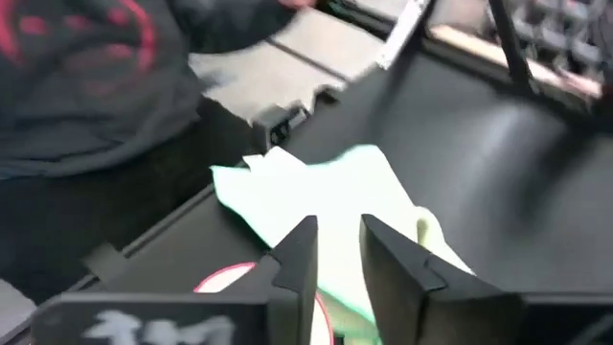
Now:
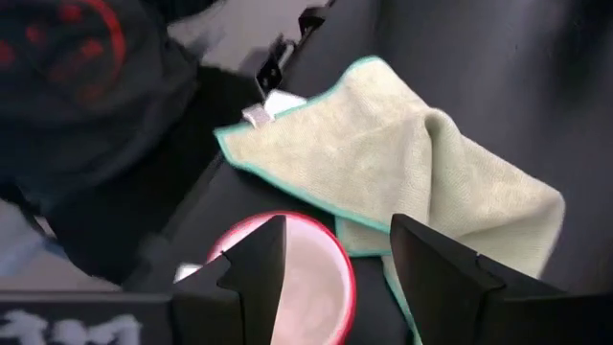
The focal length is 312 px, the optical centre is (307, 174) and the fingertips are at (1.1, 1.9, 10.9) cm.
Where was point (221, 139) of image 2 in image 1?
[216, 175]
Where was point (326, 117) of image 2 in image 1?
[321, 185]
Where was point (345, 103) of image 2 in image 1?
[342, 179]
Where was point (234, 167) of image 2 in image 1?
[221, 202]
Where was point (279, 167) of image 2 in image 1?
[265, 217]
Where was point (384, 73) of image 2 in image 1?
[382, 163]
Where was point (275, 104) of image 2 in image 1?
[275, 160]
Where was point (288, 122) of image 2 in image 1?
[284, 179]
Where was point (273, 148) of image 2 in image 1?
[263, 197]
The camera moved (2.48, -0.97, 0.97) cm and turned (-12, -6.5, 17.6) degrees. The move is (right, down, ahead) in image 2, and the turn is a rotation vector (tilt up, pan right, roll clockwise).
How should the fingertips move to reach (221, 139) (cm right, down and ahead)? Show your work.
Match in image 1: (216, 175)
Lens distortion: small
Corrected for the turn = (216, 175) rotated by (12, 6.5, -17.6) degrees = (247, 133)
Parallax in x = 247 - 221 = 26 px
Pixels from centre = 247 - 307 = -60 px
Depth = (focal length * move right - pixels from centre * move ahead) / parallax = (312 * 2.48 - (-60) * 0.97) / 26 = (773.76 - (-58.2)) / 26 = 831.96 / 26 = 32.0 cm
Right of the camera = (x - centre x) * depth / focal length = (221 - 307) * 32.0 / 312 = -8.8 cm
Down from the camera = (y - centre y) * depth / focal length = (139 - 174) * 32.0 / 312 = -3.6 cm
From the fingertips = (right, down, depth) - fingertips = (-8.8, -3.6, 32.0) - (1.1, 1.9, 10.9) = (-9.9, -5.5, 21.1) cm
If I closed now, would that point be between the fingertips? no
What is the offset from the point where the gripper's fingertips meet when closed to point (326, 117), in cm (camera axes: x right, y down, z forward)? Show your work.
Match in image 1: (321, 185)
Lens distortion: small
Corrected for the turn = (321, 185) rotated by (12, 6.5, -17.6) degrees = (349, 109)
Parallax in x = 349 - 326 = 23 px
Pixels from centre = 349 - 307 = 42 px
Depth = (focal length * move right - pixels from centre * move ahead) / parallax = (312 * 2.48 - 42 * 0.97) / 23 = (773.76 - 40.74) / 23 = 733.02 / 23 = 31.9 cm
Right of the camera = (x - centre x) * depth / focal length = (326 - 307) * 31.9 / 312 = 1.9 cm
Down from the camera = (y - centre y) * depth / focal length = (117 - 174) * 31.9 / 312 = -5.8 cm
From the fingertips = (right, down, depth) - fingertips = (1.9, -5.8, 31.9) - (1.1, 1.9, 10.9) = (0.8, -7.7, 21.0) cm
If I closed now, would that point be between the fingertips? no
